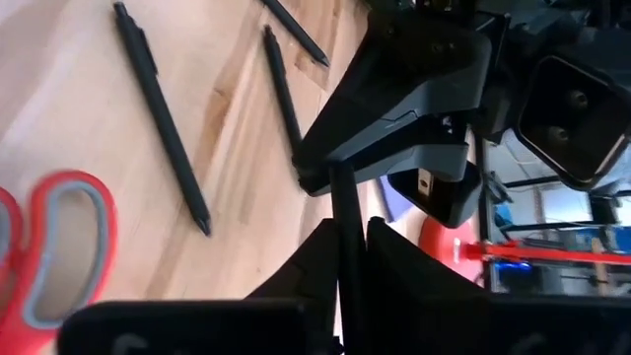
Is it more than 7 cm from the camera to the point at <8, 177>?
Yes.
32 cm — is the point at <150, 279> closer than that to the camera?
Yes.
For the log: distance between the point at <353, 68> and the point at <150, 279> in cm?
Estimated: 15.4 cm.
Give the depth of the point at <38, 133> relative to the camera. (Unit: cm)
Looks like 15.1 cm.
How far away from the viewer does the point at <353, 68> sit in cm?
That's 14.1 cm.
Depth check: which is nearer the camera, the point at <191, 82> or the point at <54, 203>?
The nearer one is the point at <54, 203>.
